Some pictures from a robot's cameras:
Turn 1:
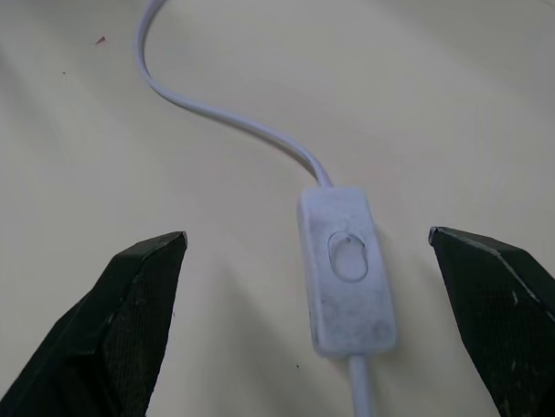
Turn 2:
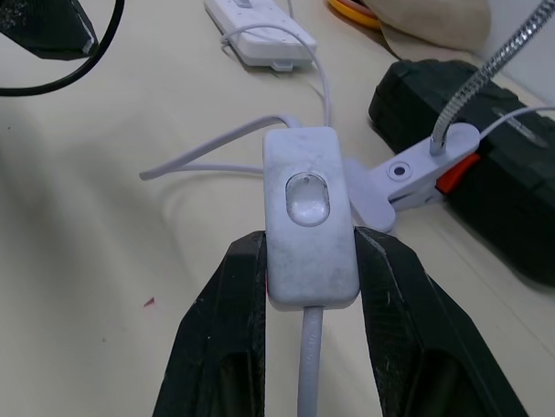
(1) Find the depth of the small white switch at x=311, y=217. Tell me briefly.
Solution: The distance from the camera to the small white switch at x=311, y=217 is 95mm.
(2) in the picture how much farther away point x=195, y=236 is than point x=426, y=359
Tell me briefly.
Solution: The camera's distance to point x=195, y=236 is greater than its distance to point x=426, y=359 by 178mm.
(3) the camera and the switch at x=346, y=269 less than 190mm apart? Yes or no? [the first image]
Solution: yes
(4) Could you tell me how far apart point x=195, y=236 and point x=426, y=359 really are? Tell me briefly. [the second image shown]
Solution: The distance from point x=195, y=236 to point x=426, y=359 is 194mm.
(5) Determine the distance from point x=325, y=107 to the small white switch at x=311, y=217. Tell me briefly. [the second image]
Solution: Point x=325, y=107 and the small white switch at x=311, y=217 are 310mm apart.
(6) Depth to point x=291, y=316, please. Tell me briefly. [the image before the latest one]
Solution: Looking through the camera, point x=291, y=316 is about 132mm away.
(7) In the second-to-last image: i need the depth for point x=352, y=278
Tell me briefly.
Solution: The camera is separated from point x=352, y=278 by 112mm.
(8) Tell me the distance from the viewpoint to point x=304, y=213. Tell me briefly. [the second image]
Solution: Measured from the camera, point x=304, y=213 is 96mm away.
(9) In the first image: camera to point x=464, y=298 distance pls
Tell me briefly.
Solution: Point x=464, y=298 is at a depth of 85mm.
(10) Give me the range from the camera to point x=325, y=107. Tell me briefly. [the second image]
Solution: From where the picture was taken, point x=325, y=107 is about 382mm away.
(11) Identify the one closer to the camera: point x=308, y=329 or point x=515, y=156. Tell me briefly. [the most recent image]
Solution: Weighing point x=308, y=329 against point x=515, y=156 for camera distance, the nearer is point x=308, y=329.
